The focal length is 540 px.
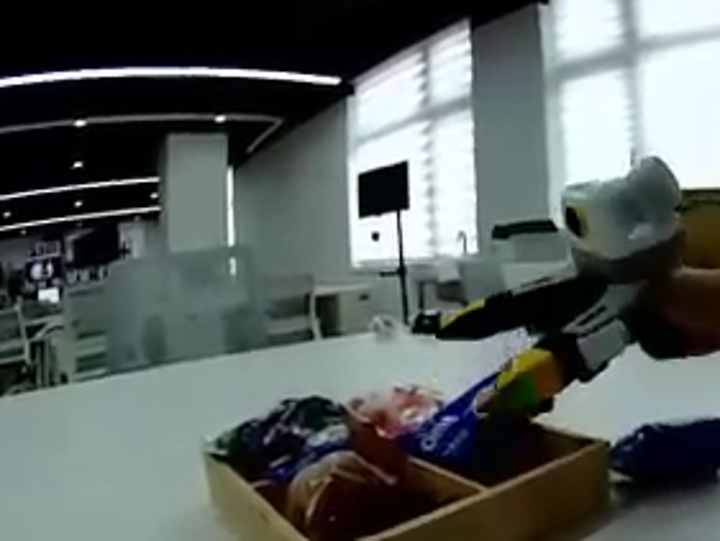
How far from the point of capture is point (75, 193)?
6.141 meters

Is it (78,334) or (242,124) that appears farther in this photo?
(242,124)

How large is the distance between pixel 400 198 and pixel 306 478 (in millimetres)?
3647

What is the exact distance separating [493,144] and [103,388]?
3.085 m

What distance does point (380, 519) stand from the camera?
0.252m

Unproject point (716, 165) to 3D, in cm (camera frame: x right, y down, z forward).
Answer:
(168.2, -59.5, 218.7)

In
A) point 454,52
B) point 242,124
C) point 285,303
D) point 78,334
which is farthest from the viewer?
point 242,124

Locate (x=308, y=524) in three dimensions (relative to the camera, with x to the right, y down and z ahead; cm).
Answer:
(-2.9, 12.2, 24.3)

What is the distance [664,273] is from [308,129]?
573.3 cm

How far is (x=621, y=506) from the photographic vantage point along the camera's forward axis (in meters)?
0.294

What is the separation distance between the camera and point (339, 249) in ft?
17.403

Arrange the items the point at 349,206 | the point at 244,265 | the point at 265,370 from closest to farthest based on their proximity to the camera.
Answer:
the point at 265,370 < the point at 244,265 < the point at 349,206

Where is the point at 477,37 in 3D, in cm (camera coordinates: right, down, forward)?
(74.7, -169.4, 354.4)

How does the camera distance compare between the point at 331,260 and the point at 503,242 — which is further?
the point at 331,260

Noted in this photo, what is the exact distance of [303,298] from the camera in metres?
3.499

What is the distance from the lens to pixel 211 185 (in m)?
5.950

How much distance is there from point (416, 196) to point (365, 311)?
3.616 feet

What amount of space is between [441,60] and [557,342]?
13.468 ft

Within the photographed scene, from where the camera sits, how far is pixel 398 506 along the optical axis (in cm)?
25.7

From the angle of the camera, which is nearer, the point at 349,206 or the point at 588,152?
the point at 588,152

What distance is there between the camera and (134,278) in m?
1.415

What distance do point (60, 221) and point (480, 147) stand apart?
17.342ft

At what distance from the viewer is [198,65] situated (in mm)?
4022
